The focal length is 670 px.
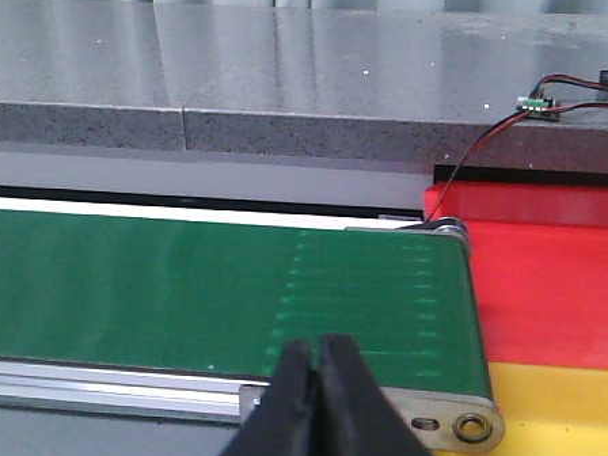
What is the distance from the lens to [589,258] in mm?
528

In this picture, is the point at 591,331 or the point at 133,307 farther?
the point at 591,331

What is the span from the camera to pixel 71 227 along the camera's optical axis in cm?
43.3

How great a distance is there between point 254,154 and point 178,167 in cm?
8.0

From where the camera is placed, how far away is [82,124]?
604mm

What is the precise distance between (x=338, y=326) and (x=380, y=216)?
11.28 inches

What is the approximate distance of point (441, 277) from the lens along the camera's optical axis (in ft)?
1.234

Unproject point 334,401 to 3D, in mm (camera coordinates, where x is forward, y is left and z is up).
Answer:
(91, -4, -23)

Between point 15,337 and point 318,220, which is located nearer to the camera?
point 15,337

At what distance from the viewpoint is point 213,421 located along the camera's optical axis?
1.066 ft

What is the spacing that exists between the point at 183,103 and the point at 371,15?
0.510 meters

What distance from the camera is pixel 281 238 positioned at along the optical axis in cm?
41.8

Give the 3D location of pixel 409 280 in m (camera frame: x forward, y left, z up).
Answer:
(0.374, -0.059, -0.029)

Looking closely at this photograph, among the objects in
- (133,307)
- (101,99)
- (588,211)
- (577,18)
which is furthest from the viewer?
(577,18)

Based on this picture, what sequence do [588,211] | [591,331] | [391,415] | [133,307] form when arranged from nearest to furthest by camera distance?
1. [391,415]
2. [133,307]
3. [591,331]
4. [588,211]

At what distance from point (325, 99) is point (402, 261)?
261mm

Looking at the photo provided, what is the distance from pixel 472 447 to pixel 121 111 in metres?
0.429

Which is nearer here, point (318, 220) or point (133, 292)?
point (133, 292)

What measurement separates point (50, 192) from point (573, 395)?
0.508 meters

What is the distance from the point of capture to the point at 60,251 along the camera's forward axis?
406mm

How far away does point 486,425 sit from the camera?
0.288 metres

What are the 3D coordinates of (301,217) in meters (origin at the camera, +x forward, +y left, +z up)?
(0.607, 0.002, 0.009)

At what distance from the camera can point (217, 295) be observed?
36.1 centimetres
